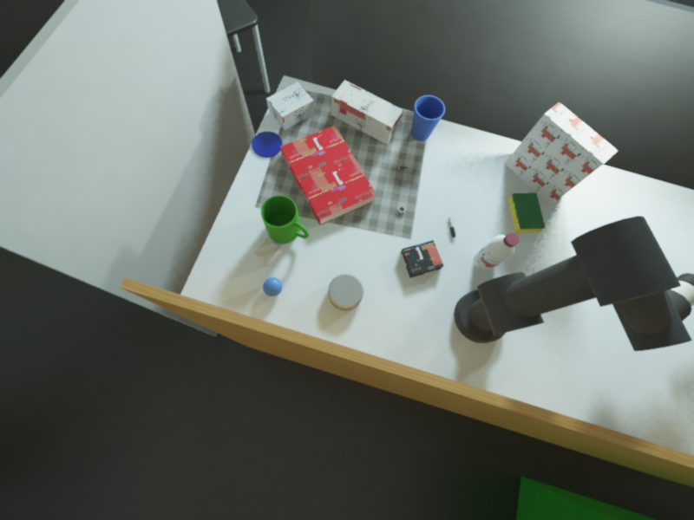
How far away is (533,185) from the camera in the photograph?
0.994 metres

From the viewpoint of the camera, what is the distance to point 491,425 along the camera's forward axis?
1.640 m

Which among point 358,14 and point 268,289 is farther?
point 358,14

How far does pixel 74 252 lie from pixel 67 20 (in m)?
0.413

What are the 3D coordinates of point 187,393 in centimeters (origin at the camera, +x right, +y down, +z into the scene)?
(-72.0, 60.3, 161.5)

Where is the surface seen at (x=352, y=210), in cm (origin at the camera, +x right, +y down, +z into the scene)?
(1.5, -13.3, 95.2)

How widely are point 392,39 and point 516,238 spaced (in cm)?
82.2

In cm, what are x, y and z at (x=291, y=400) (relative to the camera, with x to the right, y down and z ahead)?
(-25.5, 64.3, 162.8)

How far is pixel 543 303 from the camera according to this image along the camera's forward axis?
61.8cm

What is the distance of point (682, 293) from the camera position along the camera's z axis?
0.737m

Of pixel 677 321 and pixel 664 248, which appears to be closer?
pixel 677 321

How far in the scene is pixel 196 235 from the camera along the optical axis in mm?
1210

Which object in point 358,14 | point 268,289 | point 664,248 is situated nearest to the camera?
point 268,289

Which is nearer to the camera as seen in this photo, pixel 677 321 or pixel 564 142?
pixel 677 321

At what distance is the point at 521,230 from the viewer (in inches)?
37.29

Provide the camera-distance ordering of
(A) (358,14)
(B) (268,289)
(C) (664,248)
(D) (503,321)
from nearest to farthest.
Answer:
(D) (503,321), (B) (268,289), (C) (664,248), (A) (358,14)

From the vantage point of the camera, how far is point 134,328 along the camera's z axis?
5.561 ft

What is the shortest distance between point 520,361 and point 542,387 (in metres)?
0.073

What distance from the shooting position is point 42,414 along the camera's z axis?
5.103ft

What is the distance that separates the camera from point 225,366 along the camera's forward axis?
166.1 centimetres

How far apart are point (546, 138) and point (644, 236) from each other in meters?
0.484

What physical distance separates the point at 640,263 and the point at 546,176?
54.1 centimetres

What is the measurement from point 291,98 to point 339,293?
0.570 m
